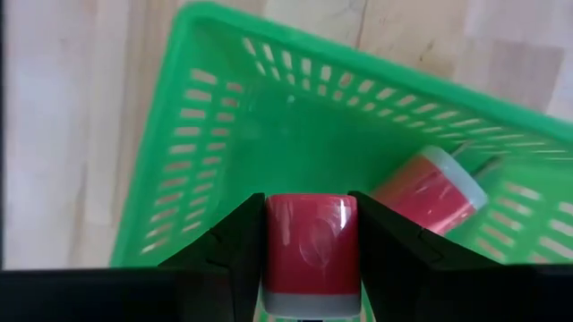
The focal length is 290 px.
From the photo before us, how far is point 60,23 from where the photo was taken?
15.3cm

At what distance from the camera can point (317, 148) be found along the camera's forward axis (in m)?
0.144

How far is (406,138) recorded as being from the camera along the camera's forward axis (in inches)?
5.42

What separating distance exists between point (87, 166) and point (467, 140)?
0.194 meters

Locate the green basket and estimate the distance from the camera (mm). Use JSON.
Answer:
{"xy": [207, 134], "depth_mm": 130}

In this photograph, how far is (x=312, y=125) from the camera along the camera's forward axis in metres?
0.143

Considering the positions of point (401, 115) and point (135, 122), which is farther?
point (135, 122)

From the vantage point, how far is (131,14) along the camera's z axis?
0.485 ft

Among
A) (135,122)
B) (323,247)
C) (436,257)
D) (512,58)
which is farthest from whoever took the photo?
(135,122)

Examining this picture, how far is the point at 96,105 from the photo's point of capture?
0.157 m

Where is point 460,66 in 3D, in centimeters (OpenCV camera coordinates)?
(8.0, -4.2, 13.2)

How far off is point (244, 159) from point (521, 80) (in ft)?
0.436

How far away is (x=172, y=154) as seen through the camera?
0.362 ft

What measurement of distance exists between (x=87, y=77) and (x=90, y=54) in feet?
0.041

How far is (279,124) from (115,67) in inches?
3.63

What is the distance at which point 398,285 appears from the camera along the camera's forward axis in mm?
69

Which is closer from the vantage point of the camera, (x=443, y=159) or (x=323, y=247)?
(x=323, y=247)

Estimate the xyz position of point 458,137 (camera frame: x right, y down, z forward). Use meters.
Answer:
(0.075, -0.009, 0.125)
